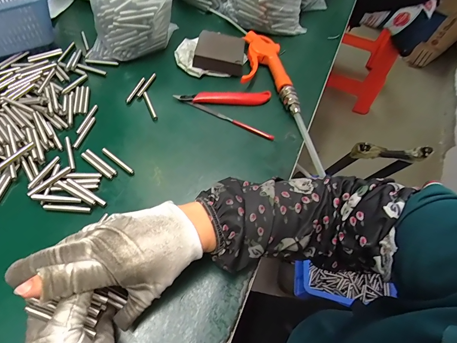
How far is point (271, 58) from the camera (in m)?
0.451
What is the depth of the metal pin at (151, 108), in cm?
43.8
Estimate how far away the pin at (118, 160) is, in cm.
38.6
